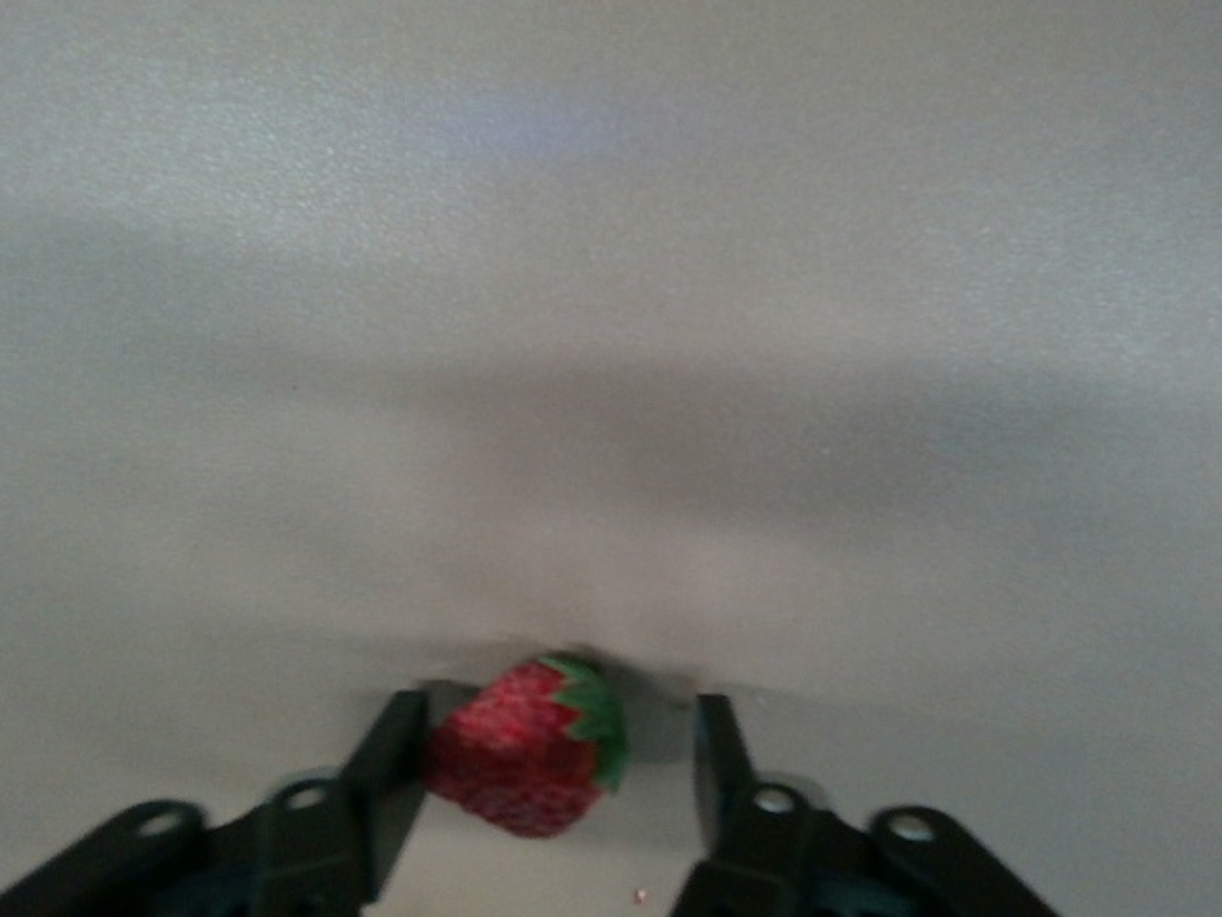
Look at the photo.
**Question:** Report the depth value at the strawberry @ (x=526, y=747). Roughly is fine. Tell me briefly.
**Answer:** The range from the camera to the strawberry @ (x=526, y=747) is 0.14 m.

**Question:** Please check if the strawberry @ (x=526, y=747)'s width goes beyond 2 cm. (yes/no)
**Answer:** yes

